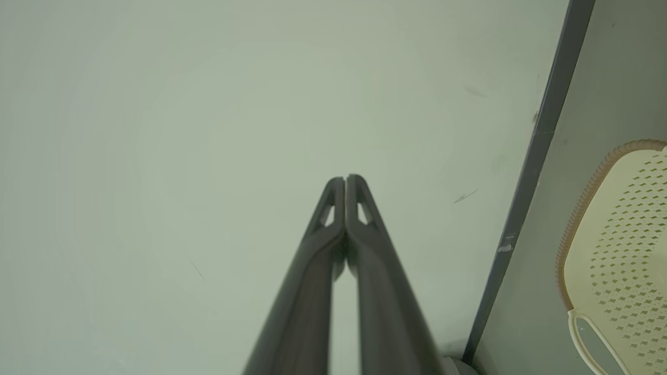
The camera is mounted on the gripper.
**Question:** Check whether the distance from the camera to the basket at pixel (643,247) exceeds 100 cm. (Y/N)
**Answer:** N

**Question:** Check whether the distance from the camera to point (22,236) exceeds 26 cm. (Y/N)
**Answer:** Y

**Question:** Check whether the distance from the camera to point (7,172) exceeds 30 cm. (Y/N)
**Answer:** Y

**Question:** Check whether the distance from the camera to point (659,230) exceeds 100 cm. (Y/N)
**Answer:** N

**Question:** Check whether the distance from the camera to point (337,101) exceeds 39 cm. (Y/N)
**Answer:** Y

